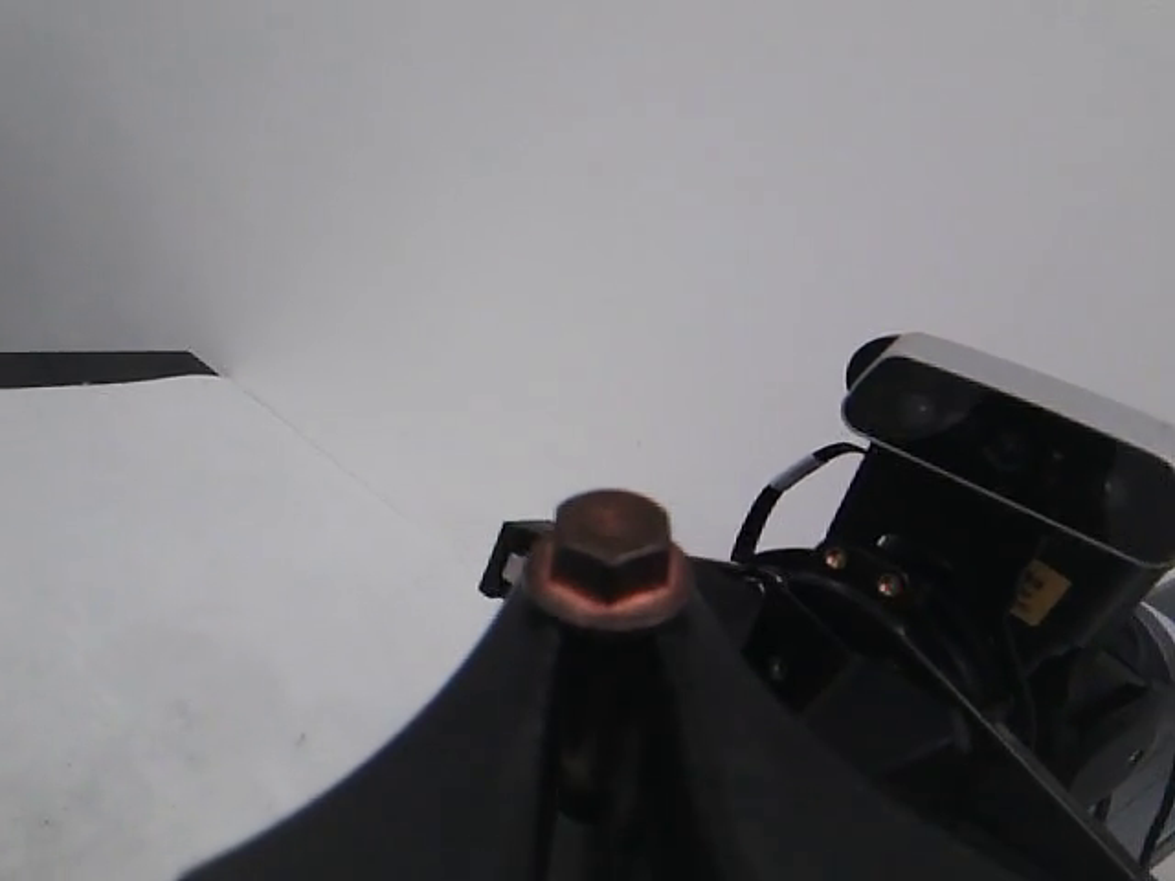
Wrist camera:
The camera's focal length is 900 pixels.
The span of the bare bolt near 610,540 from edge to edge is 1.3 centimetres.
Relative to the camera, the bare bolt near 610,540 sits at a depth of 9.8 centimetres.
